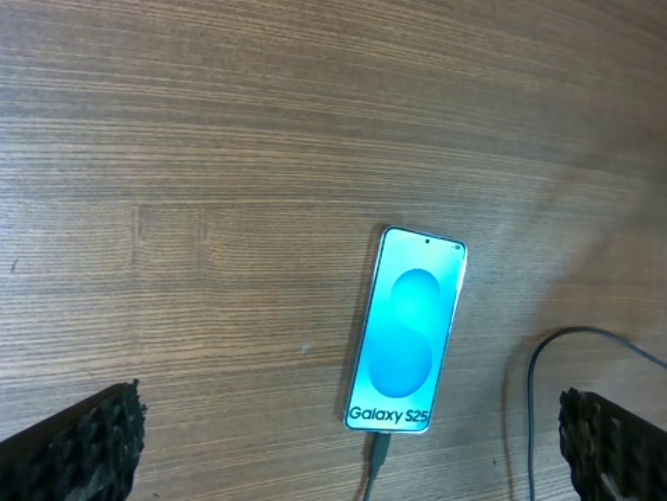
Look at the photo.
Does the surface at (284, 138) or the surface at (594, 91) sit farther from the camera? The surface at (594, 91).
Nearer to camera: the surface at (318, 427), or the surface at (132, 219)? The surface at (132, 219).
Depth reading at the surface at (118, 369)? ~271 millimeters.
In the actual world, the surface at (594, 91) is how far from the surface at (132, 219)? ~375 millimeters.
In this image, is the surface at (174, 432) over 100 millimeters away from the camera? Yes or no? Yes.
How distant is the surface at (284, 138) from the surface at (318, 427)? ~198 millimeters.
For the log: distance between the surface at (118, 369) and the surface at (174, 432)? ~53 millimeters.
